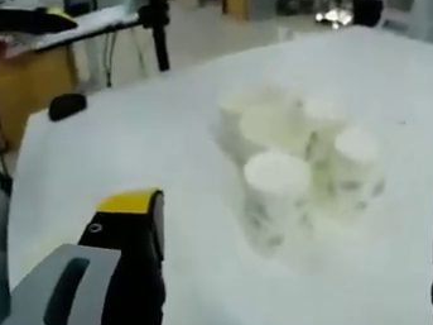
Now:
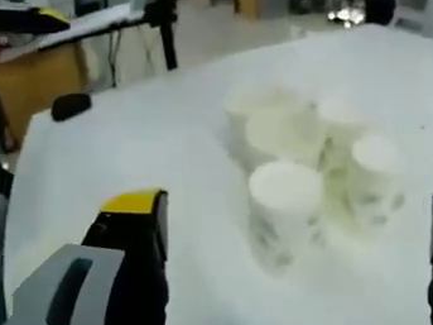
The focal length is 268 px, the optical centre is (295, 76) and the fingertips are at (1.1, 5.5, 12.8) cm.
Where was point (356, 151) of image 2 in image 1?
[338, 143]
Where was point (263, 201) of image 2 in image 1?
[257, 188]
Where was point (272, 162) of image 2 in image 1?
[262, 153]
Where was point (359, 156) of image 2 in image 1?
[341, 148]
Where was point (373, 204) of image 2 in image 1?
[354, 190]
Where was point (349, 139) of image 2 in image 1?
[331, 133]
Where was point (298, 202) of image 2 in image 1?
[287, 186]
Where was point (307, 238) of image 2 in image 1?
[295, 219]
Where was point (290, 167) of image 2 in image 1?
[280, 157]
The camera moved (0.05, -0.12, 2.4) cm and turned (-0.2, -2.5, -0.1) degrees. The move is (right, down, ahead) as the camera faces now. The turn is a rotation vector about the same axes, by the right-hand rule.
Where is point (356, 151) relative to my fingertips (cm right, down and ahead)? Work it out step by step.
Same point in image 1: (338, 143)
Lens distortion: small
Without the rotation = (338, 143) rotated by (0.2, 2.5, 0.1) degrees = (350, 143)
Disparity in y = 143 - 151 = -8 px, too small to triangulate
Depth ≈ 20.1 cm
Right of the camera ≈ 4.8 cm
Down from the camera ≈ 5.9 cm
From the fingertips = (right, down, depth) - fingertips = (4.8, 5.9, 20.1) - (1.1, 5.5, 12.8) = (3.7, 0.4, 7.3) cm
Between the fingers? no
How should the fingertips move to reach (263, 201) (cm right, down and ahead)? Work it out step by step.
Same point in image 1: (257, 188)
Lens distortion: too large to triangulate
Depth ≈ 15.6 cm
Right of the camera ≈ -2.0 cm
Down from the camera ≈ 7.9 cm
From the fingertips = (right, down, depth) - fingertips = (-2.0, 7.9, 15.6) - (1.1, 5.5, 12.8) = (-3.1, 2.4, 2.8) cm
Between the fingers? no
